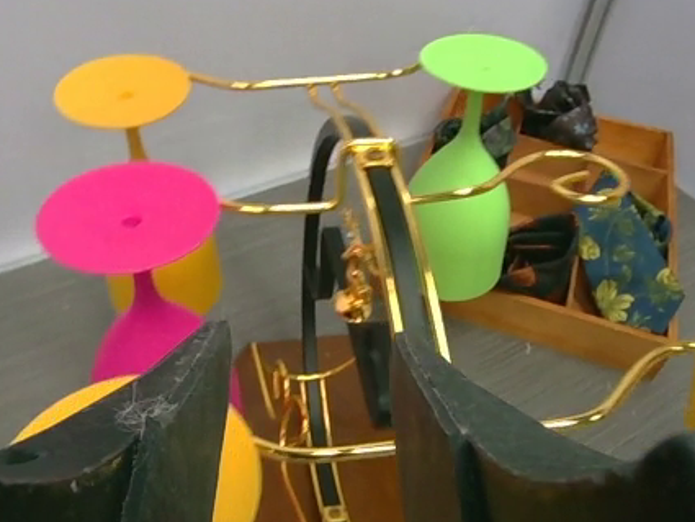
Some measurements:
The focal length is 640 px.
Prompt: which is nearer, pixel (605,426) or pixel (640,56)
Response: pixel (605,426)

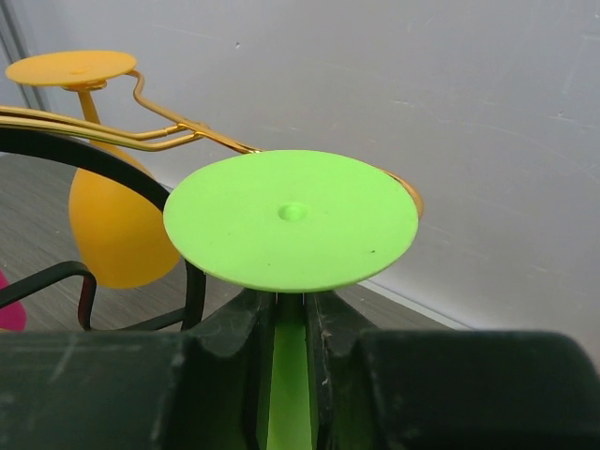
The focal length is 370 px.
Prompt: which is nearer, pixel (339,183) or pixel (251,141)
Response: pixel (339,183)

